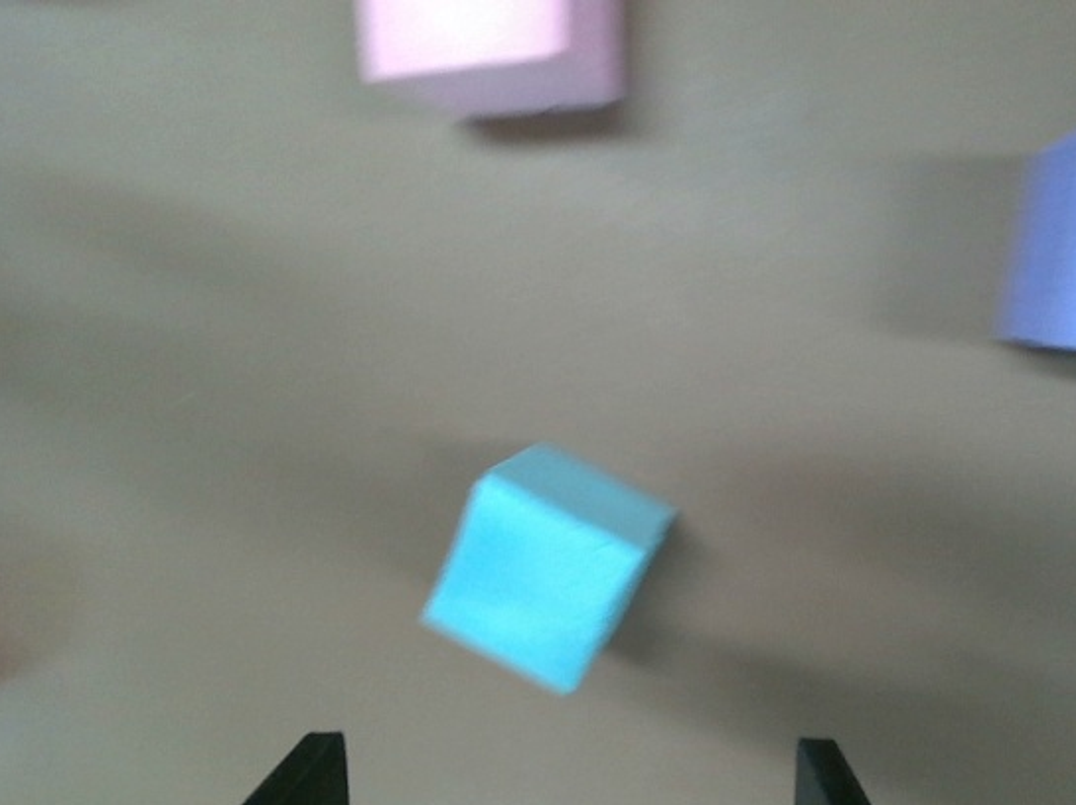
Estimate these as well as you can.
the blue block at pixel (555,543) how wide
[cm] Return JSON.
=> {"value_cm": 6.4}
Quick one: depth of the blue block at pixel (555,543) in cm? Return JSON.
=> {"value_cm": 25.8}
